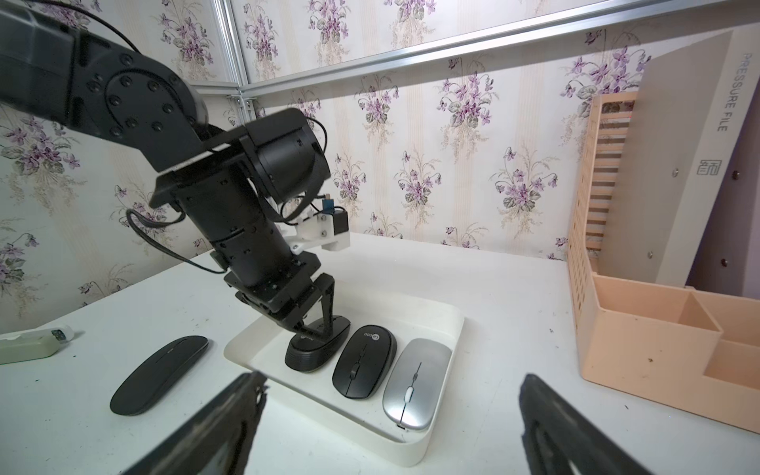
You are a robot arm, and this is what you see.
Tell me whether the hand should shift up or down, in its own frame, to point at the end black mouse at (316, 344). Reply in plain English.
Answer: You'd move down.
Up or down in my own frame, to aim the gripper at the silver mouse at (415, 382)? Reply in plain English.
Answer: You'd move down.
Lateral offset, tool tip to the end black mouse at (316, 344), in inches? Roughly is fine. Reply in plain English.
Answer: 3 inches to the left, approximately.
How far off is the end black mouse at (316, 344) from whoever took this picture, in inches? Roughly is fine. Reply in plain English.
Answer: Maybe 14 inches.
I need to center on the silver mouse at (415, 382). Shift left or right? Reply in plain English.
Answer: Right!
